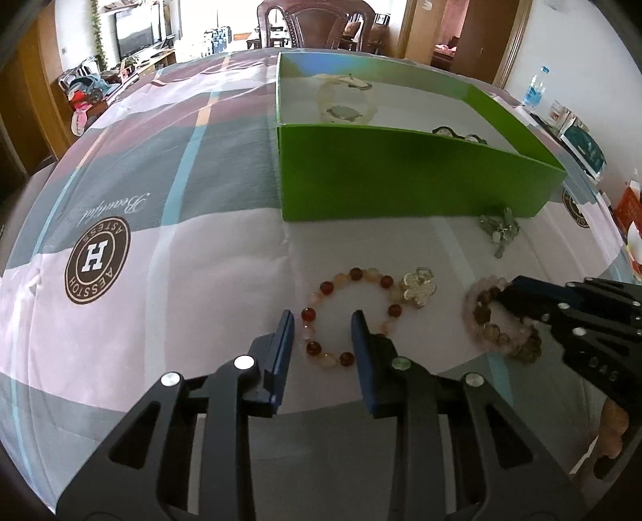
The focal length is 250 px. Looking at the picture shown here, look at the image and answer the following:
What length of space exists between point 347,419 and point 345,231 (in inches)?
4.55

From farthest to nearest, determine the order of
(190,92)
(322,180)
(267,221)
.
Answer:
1. (190,92)
2. (267,221)
3. (322,180)

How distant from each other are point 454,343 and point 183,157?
0.891 ft

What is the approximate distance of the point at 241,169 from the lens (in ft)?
0.631

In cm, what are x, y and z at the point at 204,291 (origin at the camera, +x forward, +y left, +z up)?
(13.3, 6.9, -2.2)

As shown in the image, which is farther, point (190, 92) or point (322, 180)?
point (190, 92)

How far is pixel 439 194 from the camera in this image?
0.515 feet

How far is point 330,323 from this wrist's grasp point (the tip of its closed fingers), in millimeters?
6

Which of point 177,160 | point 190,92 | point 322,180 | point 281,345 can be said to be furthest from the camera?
point 190,92

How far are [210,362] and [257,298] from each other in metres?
0.045

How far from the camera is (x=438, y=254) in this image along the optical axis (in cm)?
16.2

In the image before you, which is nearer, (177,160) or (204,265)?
(204,265)

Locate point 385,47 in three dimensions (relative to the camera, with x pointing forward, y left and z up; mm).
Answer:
(1681, -617, 1981)

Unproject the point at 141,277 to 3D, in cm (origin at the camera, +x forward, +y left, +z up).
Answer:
(13.2, 12.0, -1.6)

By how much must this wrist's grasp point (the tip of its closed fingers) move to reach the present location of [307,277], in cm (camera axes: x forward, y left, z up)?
(1.4, 0.8, 2.1)

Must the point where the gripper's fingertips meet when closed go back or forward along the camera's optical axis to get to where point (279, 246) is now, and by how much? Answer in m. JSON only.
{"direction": "forward", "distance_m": 0.024}

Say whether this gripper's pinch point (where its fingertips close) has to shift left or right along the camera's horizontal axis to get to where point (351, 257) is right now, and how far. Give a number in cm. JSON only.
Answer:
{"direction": "right", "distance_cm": 1.9}

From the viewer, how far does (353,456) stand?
9.2cm

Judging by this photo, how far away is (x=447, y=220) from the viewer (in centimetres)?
18.1

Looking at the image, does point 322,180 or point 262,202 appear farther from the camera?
point 262,202

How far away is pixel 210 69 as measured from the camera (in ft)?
1.260

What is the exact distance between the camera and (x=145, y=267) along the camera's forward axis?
0.137 meters

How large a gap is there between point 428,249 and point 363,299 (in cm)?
6.4

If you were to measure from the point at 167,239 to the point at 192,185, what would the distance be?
5.5cm

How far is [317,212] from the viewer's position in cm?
16.0

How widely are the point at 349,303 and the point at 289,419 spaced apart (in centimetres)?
7.2

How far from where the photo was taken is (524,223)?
7.68 inches
